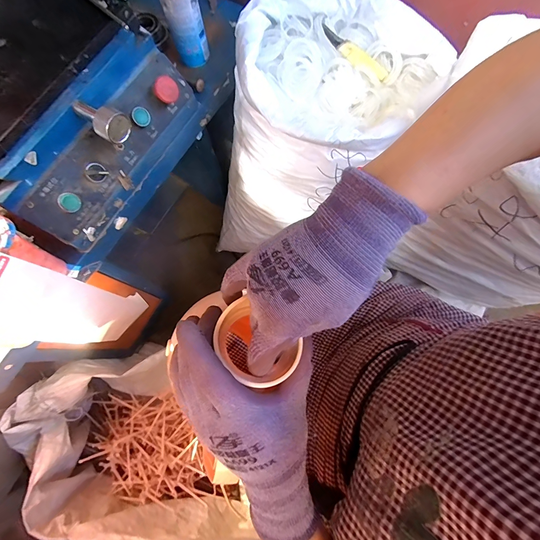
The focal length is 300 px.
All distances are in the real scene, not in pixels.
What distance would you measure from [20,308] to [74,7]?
0.41m

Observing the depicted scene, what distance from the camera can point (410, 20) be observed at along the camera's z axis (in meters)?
0.51

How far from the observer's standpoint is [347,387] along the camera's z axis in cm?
39.8

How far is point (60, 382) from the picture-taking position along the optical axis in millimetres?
590

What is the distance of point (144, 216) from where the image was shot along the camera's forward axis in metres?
0.91

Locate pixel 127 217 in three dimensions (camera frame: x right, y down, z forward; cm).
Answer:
(-25.1, -9.3, 52.3)

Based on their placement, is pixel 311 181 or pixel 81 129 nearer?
pixel 81 129

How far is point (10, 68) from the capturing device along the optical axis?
1.240 feet

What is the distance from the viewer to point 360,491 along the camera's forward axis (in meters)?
0.24

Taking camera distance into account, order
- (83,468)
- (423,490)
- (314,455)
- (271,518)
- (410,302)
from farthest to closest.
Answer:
(83,468) → (410,302) → (314,455) → (271,518) → (423,490)

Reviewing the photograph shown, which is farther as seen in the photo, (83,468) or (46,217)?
(83,468)

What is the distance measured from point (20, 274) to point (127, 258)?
1.817ft

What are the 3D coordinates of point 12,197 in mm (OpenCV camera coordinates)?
(-340, -96, 392)

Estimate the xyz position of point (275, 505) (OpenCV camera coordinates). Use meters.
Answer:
(0.004, 0.181, 0.228)

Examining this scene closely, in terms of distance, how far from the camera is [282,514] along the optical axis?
0.23m

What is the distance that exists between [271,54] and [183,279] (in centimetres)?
68.6

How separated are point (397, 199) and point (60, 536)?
763 millimetres

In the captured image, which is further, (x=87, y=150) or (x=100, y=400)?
(x=100, y=400)

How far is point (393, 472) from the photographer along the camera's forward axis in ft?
0.72

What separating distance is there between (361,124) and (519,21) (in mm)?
221

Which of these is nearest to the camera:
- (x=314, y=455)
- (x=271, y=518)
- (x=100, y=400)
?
(x=271, y=518)

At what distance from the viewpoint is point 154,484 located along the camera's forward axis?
0.67 meters

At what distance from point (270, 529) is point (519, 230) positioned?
0.50 metres
